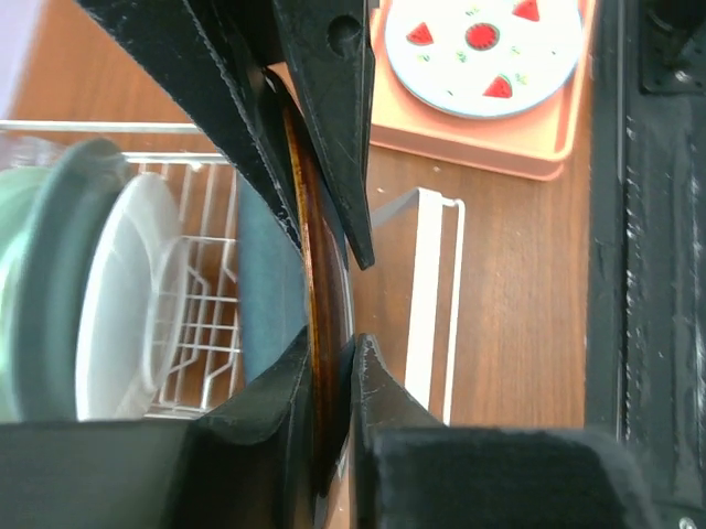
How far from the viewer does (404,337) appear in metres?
0.436

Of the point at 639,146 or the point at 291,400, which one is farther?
the point at 639,146

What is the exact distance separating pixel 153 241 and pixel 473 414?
32.2cm

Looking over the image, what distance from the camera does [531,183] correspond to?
1.502 ft

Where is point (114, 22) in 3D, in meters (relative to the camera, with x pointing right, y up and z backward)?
(-0.051, 0.051, -0.089)

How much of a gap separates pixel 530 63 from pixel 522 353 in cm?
30.6

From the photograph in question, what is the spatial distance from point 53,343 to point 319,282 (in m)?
0.204

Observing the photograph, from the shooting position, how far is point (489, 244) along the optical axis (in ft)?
1.470

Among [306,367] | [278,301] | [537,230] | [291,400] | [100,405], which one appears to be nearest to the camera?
[291,400]

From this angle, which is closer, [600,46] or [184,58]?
[184,58]

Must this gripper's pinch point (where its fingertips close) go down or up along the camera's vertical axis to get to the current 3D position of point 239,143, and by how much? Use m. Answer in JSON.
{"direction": "up", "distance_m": 0.058}

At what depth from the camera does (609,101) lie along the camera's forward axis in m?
0.471

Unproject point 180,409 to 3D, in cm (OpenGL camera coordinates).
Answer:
(-18.2, -14.3, -43.2)

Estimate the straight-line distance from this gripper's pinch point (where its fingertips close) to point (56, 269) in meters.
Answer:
0.180

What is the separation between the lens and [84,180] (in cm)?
25.9

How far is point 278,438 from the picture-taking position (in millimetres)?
71

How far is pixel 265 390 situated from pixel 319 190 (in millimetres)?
59

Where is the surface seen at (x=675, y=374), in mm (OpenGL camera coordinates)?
(300, -101, -404)

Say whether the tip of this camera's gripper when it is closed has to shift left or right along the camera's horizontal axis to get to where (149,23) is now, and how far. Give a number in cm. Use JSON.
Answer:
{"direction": "left", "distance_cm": 3.7}

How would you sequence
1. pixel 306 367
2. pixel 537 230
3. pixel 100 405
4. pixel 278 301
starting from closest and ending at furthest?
pixel 306 367 → pixel 278 301 → pixel 100 405 → pixel 537 230

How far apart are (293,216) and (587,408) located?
396 millimetres

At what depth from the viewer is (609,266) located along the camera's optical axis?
0.433m

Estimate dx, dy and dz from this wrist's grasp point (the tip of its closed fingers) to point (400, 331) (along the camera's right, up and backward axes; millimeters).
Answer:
(50, -40, -290)

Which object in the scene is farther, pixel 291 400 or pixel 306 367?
pixel 306 367

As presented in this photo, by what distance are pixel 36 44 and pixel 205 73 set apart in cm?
63.8

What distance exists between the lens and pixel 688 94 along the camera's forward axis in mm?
457

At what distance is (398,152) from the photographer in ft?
1.567
